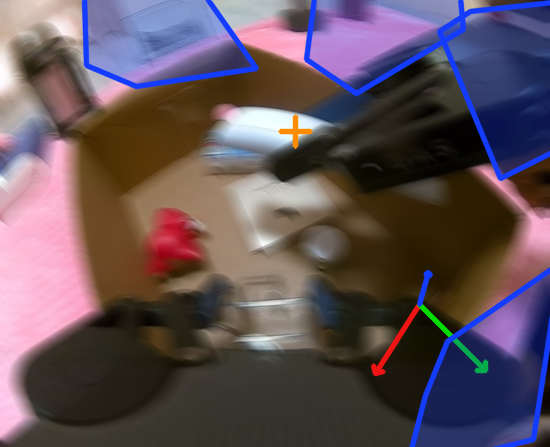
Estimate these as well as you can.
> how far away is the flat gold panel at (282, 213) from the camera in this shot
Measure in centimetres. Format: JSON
{"estimate_cm": 25.6}
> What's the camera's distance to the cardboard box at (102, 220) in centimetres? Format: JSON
{"estimate_cm": 17.8}
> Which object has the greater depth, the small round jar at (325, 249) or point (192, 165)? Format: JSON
{"estimate": "point (192, 165)"}
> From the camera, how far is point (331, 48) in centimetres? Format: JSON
{"estimate_cm": 47.2}
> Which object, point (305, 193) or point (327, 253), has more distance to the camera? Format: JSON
{"estimate": "point (305, 193)"}
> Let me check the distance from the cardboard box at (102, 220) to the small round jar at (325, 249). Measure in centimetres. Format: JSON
{"estimate_cm": 18.5}
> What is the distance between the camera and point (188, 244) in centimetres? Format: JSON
{"estimate_cm": 22.3}
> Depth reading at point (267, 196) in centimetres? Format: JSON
{"estimate_cm": 27.0}
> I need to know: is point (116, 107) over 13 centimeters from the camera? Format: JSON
{"estimate": true}
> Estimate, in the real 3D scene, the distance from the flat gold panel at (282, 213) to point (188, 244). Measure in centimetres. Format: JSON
{"estimate_cm": 9.6}
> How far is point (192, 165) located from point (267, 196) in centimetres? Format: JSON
{"estimate_cm": 11.8}
